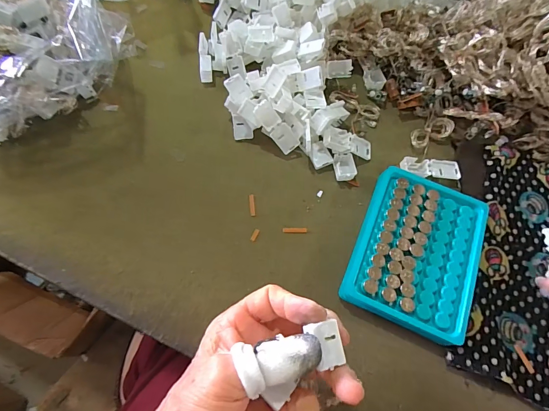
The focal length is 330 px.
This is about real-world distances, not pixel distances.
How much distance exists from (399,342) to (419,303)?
3.8 centimetres

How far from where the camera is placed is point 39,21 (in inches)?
12.17

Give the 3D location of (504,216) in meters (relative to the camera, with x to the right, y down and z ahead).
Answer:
(0.218, 0.010, 0.334)

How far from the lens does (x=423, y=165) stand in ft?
1.144

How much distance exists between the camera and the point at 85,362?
2.200 ft

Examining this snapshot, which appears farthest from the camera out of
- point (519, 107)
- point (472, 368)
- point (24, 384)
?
point (24, 384)

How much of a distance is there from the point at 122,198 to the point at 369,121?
0.270 meters

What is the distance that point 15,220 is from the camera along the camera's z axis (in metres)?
0.288

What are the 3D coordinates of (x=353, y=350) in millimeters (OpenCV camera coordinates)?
(64, 120, 278)

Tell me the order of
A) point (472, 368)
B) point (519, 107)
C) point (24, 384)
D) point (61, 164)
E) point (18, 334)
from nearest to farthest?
point (472, 368) < point (61, 164) < point (519, 107) < point (18, 334) < point (24, 384)

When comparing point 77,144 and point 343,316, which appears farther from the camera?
point 77,144

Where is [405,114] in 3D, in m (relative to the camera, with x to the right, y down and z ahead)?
(0.145, -0.102, 0.383)

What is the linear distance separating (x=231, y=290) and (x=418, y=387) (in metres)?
0.168

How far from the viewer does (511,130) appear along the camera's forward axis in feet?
1.237

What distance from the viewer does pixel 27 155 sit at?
0.309m

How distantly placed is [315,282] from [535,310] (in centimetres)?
19.1

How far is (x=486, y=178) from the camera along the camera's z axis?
0.344m

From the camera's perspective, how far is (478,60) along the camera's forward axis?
1.157ft

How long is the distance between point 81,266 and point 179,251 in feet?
0.274

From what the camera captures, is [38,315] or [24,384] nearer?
[38,315]

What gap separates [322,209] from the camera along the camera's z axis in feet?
1.067

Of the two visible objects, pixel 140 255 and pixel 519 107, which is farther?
pixel 519 107

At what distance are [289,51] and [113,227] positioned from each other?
0.824 feet
